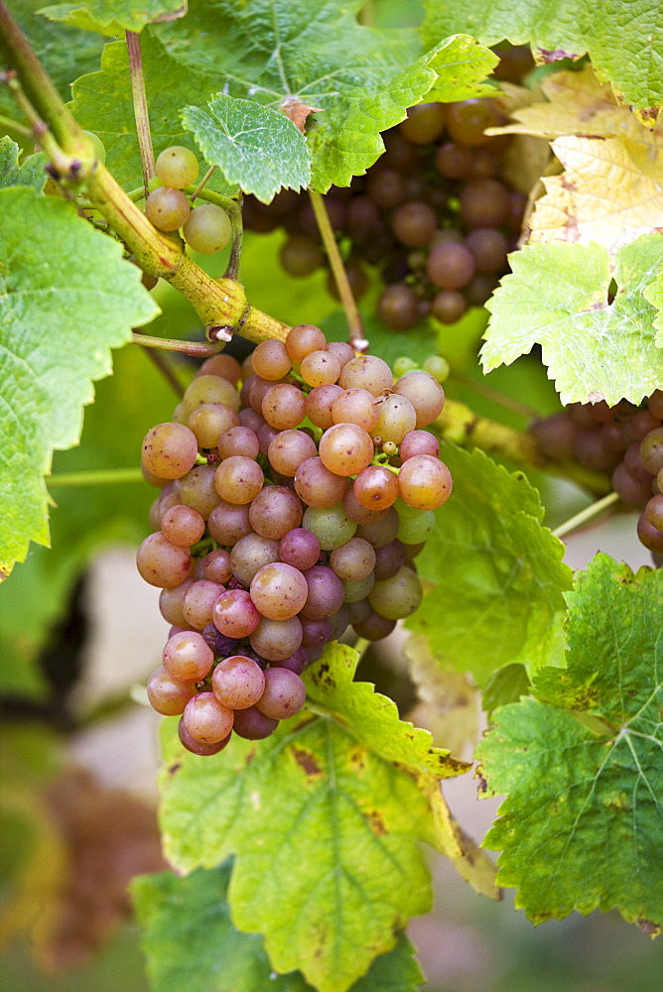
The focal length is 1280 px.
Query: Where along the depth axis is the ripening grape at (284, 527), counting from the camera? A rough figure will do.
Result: About 35 cm
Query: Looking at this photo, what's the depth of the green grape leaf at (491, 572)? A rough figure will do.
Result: About 42 cm
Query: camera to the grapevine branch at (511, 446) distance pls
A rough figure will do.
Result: About 46 cm
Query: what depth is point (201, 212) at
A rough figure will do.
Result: About 36 cm
